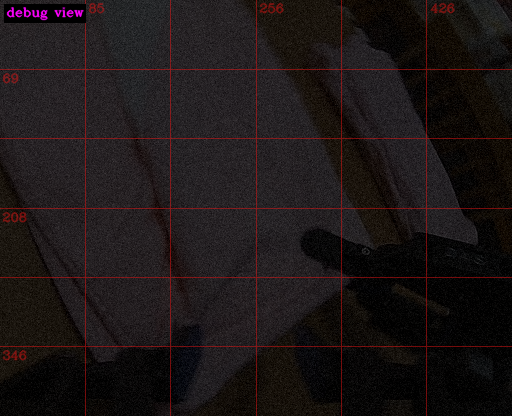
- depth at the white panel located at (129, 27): 20.5 cm
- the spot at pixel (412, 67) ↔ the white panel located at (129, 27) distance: 71.8 cm
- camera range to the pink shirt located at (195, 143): 18.9 cm
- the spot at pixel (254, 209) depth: 19.0 cm
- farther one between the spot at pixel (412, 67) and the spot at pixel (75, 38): The spot at pixel (412, 67)
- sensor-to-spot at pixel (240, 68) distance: 25.2 cm
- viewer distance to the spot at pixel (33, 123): 14.7 cm
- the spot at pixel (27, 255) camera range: 12.8 cm
